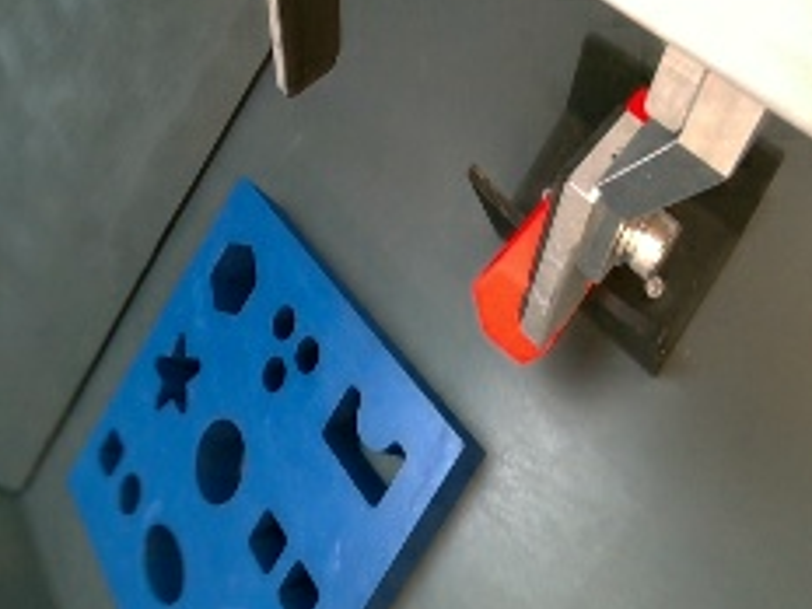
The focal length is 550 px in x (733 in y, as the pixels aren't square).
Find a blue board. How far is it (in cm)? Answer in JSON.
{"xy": [264, 481], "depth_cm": 35.3}
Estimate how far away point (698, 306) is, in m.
0.311
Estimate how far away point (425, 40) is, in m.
0.433
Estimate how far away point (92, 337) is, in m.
0.502
